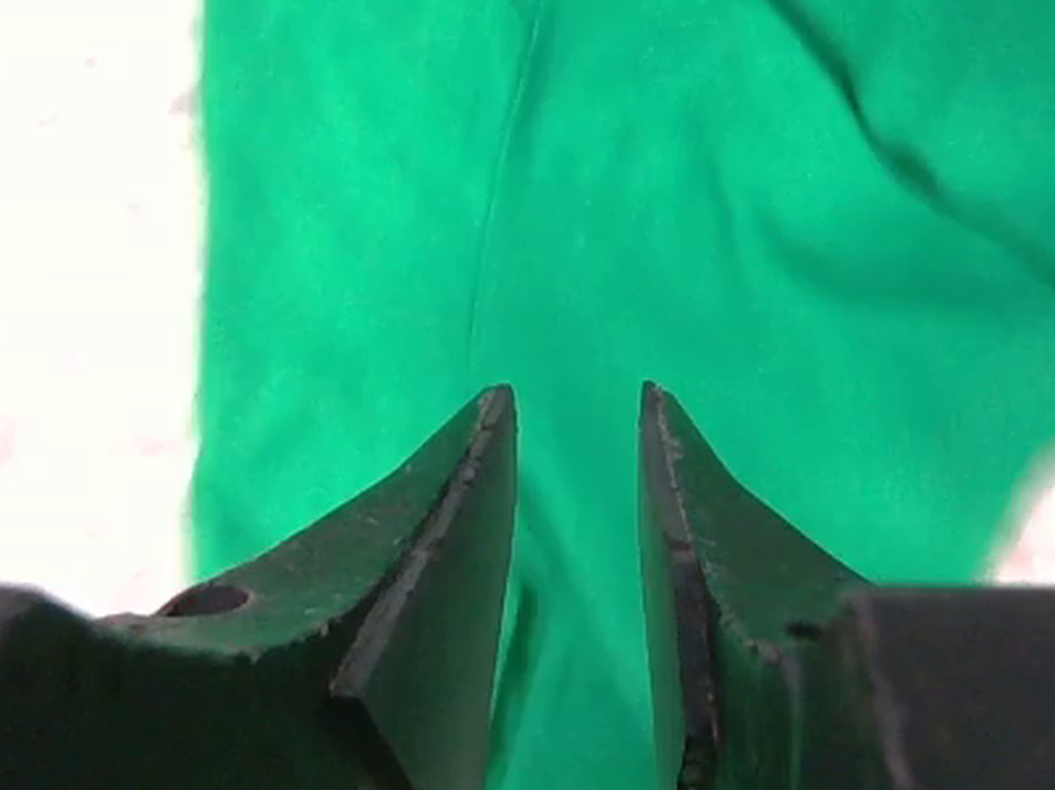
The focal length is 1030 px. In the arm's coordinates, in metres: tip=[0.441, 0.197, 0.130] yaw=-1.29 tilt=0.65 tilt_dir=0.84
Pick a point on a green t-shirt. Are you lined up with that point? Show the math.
Green t-shirt: pixel (809, 116)
Where the gripper would land if lowered vertically: (774, 214)
Gap right in the image: about 0.008 m
Gap up in the image: about 0.024 m
Image right, in the arm's axes = (cos(yaw), sin(yaw)) = (cos(-1.29), sin(-1.29)) = (0.277, -0.961)
Image up, in the arm's axes = (-sin(yaw), cos(yaw)) = (0.961, 0.277)
Move = gap right * image right + gap up * image up = 0.008 * (0.277, -0.961) + 0.024 * (0.961, 0.277) = (0.025, -0.001) m
New position = tip + move = (0.441, 0.197) + (0.025, -0.001) = (0.466, 0.196) m
Length of the move = sqrt(0.025^2 + (-0.001)^2) = 0.025 m
Lined up (within 0.02 m)? 0.025 >= 0.02, so no
